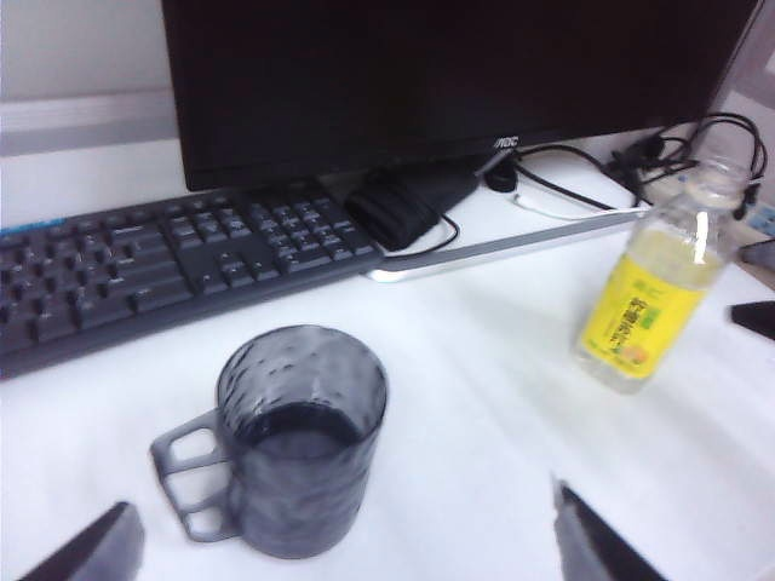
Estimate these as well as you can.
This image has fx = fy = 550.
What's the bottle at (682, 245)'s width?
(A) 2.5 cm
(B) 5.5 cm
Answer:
B
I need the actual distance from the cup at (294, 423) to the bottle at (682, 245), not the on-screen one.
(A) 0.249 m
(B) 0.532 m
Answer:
A
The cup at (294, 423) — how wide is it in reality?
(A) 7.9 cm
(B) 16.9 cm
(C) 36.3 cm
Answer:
A
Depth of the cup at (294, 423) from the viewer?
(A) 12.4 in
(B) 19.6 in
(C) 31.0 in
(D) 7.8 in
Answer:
A
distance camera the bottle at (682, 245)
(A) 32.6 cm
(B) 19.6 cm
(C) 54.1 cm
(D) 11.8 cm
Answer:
A
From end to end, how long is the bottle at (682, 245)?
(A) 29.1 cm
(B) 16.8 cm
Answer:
B
